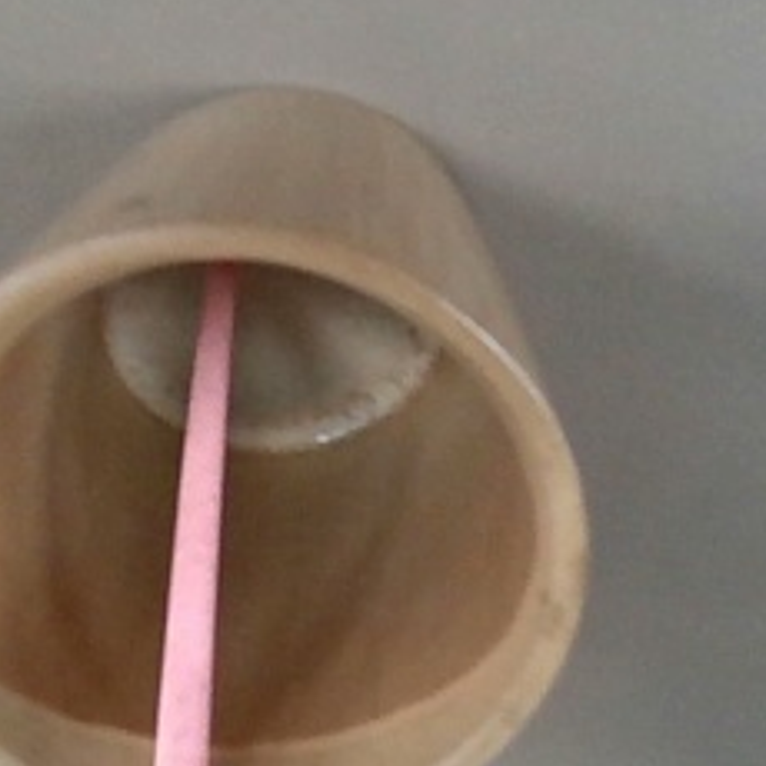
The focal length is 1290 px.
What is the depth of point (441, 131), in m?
0.249
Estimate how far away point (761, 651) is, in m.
0.288
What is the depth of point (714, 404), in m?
0.267
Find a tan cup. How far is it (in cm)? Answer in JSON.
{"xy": [404, 511], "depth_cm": 21.7}
